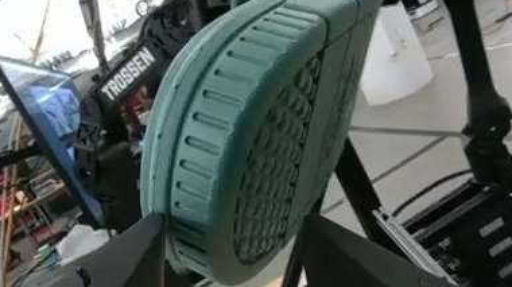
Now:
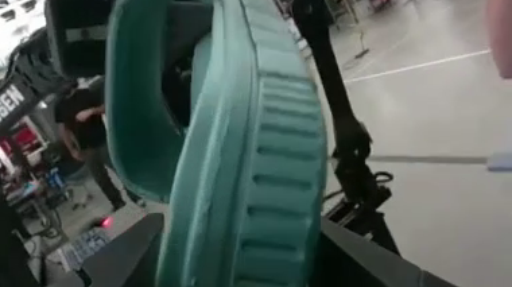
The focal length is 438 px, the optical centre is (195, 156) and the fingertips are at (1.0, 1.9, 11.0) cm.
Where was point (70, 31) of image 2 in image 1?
out of view
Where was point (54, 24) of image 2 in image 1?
out of view
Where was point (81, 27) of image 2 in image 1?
out of view
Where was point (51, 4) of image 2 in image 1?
out of view
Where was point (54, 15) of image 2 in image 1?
out of view
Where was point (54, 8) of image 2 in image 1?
out of view
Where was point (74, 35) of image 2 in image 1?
[214, 1]
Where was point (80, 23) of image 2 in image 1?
out of view
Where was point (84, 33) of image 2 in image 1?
out of view
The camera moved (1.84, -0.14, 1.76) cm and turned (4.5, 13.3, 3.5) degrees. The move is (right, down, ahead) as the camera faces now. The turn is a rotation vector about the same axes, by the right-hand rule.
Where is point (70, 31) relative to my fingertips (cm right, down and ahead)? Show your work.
Same point in image 1: out of view, so can't triangulate
Depth by eye: about 30.6 cm
Right of the camera = (x - centre x) * depth / focal length = (70 - 195) * 30.6 / 438 = -8.7 cm
Down from the camera = (y - centre y) * depth / focal length = (31 - 156) * 30.6 / 438 = -8.7 cm
From the fingertips = (right, down, depth) - fingertips = (-8.7, -8.7, 30.6) - (1.0, 1.9, 11.0) = (-9.7, -10.6, 19.6) cm
Between the fingers? no
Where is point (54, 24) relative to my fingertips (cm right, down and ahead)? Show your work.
Same point in image 1: out of view, so can't triangulate
Depth by eye: about 30.0 cm
Right of the camera = (x - centre x) * depth / focal length = (54 - 195) * 30.0 / 438 = -9.7 cm
Down from the camera = (y - centre y) * depth / focal length = (24 - 156) * 30.0 / 438 = -9.0 cm
From the fingertips = (right, down, depth) - fingertips = (-9.7, -9.0, 30.0) - (1.0, 1.9, 11.0) = (-10.7, -10.9, 19.0) cm
Between the fingers? no
